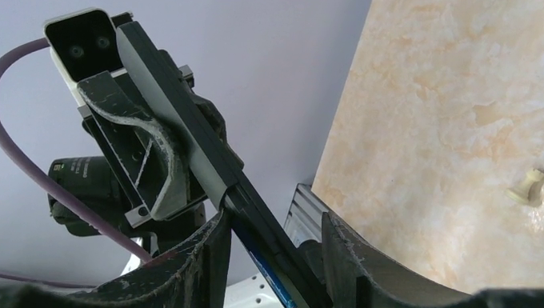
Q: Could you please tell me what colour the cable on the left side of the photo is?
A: Dull purple
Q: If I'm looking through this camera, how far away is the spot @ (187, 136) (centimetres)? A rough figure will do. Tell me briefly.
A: Roughly 14 centimetres.
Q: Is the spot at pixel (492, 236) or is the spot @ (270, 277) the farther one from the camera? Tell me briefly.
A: My answer is the spot at pixel (492, 236).
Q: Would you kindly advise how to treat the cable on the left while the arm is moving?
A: Keep it slack and clear of moving parts so that it doesn't snag or get pulled.
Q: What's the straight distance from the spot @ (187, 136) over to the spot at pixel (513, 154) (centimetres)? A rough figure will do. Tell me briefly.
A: I'd say 38 centimetres.
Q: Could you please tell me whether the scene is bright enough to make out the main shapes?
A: Yes, the lighting is good enough to see the main shapes clearly.
